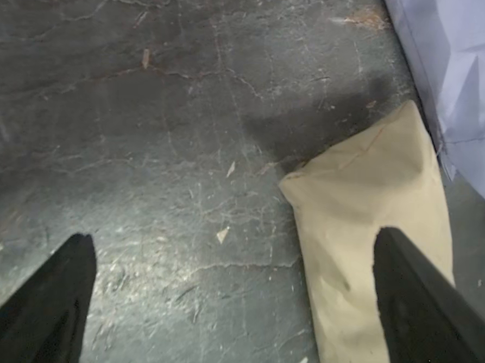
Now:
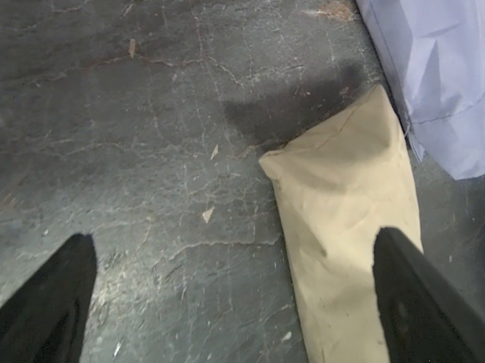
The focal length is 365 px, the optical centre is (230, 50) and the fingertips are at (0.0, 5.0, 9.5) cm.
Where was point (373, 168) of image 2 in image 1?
[403, 196]
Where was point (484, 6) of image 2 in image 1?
out of view
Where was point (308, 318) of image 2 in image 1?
[327, 349]
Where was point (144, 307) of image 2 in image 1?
[154, 331]
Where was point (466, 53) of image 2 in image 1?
out of view
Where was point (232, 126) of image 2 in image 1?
[250, 142]
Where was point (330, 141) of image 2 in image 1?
[356, 162]
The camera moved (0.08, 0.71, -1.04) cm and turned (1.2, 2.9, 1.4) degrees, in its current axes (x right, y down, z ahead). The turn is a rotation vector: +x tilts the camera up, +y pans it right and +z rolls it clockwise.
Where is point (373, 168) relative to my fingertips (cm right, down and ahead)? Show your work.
In image 1: (403, 196)
Lens distortion: small
Without the rotation = (403, 196) rotated by (-1.2, -2.9, -1.4) degrees = (386, 198)
Parallax in y = 198 − 168 = 30 px
Pixels from centre = 198 − 50 = 148 px
Depth = (focal length × move down − pixels from centre × move ahead) / parallax = (365 × 0.71 − 148 × (-1.04)) / 30 = (259.15 − (-153.92)) / 30 = 413.07 / 30 = 13.8 cm
Right of the camera ≈ 5.4 cm
Down from the camera ≈ 4.2 cm
Offset = (right, down, depth) − fingertips = (5.4, 4.2, 13.8) − (0.0, 5.0, 9.5) = (5.4, -0.8, 4.3) cm
If I closed now, would that point be between the fingertips? no
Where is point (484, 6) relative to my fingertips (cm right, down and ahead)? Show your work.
In image 1: out of view, so can't triangulate
Depth by eye ≈ 19.0 cm
Right of the camera ≈ 13.2 cm
Down from the camera ≈ -2.1 cm
Offset = (right, down, depth) − fingertips = (13.2, -2.1, 19.0) − (0.0, 5.0, 9.5) = (13.2, -7.1, 9.5) cm
If I closed now, would that point be between the fingertips? no
